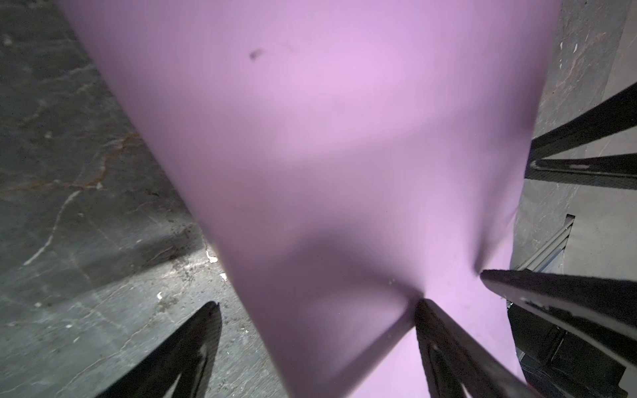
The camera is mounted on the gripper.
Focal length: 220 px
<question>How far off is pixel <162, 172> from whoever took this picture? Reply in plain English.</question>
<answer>About 0.100 metres.</answer>
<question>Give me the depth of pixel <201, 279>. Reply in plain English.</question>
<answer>Somewhere near 0.121 metres.</answer>
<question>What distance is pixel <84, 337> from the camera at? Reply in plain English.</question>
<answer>Somewhere near 0.101 metres.</answer>
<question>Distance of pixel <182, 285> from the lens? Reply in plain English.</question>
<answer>Close to 0.117 metres.</answer>
